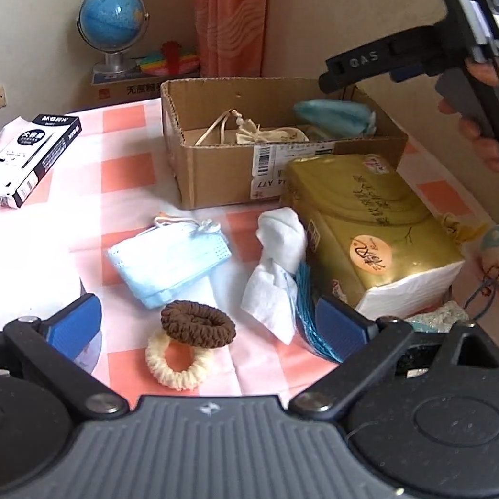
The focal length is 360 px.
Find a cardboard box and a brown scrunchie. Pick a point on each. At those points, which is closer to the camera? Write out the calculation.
Cardboard box: pixel (15, 171), depth ≈ 33.3 cm
Brown scrunchie: pixel (190, 323), depth ≈ 20.2 cm
Comparison: 20.2 < 33.3
Closer to the camera: brown scrunchie
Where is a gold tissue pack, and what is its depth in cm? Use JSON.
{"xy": [381, 254], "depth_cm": 20.5}
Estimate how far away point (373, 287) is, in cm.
18.9
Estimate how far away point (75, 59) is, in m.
1.115
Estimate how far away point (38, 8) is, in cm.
95.0
